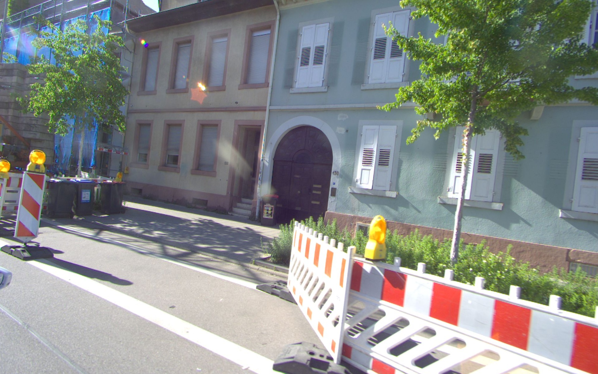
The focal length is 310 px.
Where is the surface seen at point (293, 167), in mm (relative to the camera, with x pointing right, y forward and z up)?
(-253, 11439, 997)

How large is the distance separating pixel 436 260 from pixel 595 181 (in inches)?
207

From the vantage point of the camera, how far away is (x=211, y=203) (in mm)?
13044

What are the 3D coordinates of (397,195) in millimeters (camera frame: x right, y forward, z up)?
(2981, 9458, -11)

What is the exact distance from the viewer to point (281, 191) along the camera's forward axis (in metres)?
11.7

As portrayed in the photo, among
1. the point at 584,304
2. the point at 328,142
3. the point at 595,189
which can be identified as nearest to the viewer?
the point at 584,304

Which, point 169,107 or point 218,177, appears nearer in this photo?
point 218,177

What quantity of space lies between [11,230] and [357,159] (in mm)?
8869

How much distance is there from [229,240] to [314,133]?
16.7 ft

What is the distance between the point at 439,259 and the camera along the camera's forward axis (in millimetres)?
5419

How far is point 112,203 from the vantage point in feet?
32.6

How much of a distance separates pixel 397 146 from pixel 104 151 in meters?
13.4

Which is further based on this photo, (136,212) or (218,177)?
(218,177)

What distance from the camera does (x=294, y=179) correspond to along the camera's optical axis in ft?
37.5

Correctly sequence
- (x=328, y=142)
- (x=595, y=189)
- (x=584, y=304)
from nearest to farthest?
(x=584, y=304)
(x=595, y=189)
(x=328, y=142)

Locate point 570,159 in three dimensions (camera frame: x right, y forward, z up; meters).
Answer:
(6.67, 7.58, 0.85)

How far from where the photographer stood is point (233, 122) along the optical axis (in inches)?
500

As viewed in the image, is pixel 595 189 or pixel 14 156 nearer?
pixel 595 189

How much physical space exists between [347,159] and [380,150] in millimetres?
1117

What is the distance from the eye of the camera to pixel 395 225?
31.0 ft

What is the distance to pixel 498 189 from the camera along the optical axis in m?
8.25

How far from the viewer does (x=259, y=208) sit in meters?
11.8

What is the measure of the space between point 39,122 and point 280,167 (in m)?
10.2
